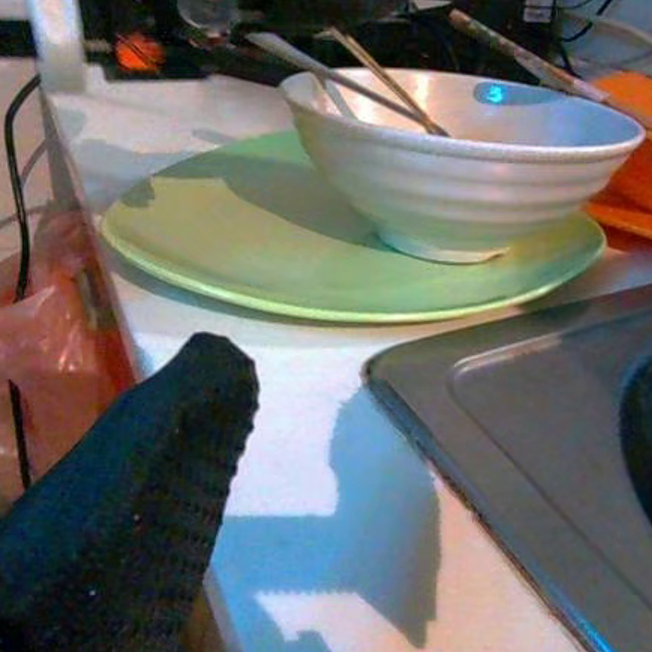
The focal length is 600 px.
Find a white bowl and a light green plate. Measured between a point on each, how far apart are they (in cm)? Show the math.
White bowl: at (369, 155), depth ≈ 21.5 cm
Light green plate: at (240, 225), depth ≈ 28.5 cm
Offset in the image plane ≈ 6.8 cm
Depth offset = 28.5 − 21.5 = 7.0 cm
Total distance = √(offset in the image plane² + depth offset²) = √(6.8² + 7.0²) = 9.8 cm
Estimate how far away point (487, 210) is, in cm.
22.4
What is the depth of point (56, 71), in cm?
16.6
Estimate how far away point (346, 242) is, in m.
0.283
